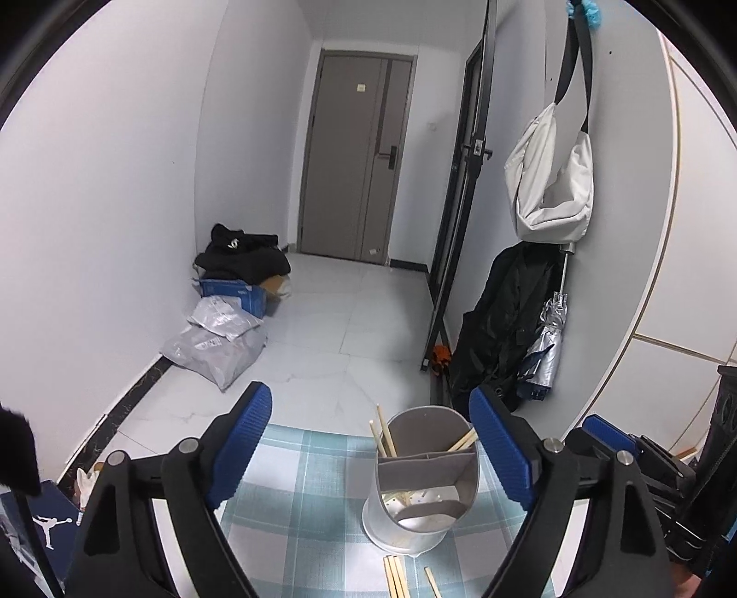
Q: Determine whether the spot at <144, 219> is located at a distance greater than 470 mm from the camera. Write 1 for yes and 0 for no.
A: 1
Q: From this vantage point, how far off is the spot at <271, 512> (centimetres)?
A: 29.3 cm
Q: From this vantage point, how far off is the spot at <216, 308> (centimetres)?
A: 117.5 cm
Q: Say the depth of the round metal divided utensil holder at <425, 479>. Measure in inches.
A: 10.8 in
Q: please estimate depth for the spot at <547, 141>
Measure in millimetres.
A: 409 mm
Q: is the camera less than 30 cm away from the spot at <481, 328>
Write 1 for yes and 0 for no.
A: 0
